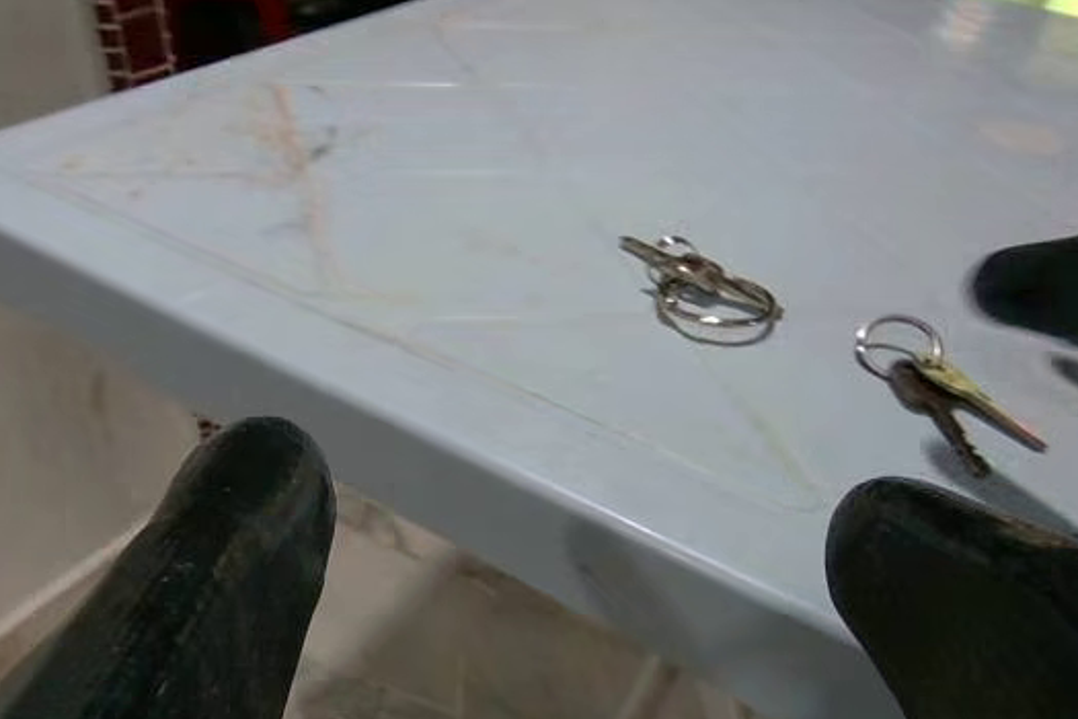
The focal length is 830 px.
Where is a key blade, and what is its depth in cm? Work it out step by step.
Location: (939, 372)
Endpoints: (923, 359), (1044, 449)
Size in pixels = √((1044 − 923)² + (449 − 359)²) = 151 px
True size ≈ 4.4 cm
Depth = focal length × true size ÷ size in pixels = 830 × 4.4 ÷ 151 = 24.2 cm
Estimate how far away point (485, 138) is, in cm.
38.2
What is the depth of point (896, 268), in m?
0.321
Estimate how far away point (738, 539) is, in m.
0.207
